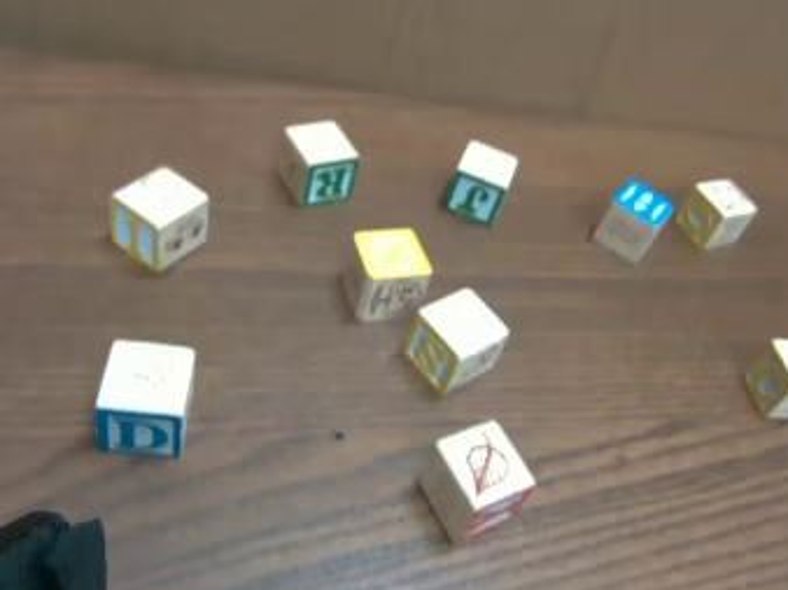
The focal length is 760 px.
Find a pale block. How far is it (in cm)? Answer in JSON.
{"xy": [476, 479], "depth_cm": 28.0}
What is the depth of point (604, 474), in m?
0.334
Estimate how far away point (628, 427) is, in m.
0.356
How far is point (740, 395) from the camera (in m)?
0.391
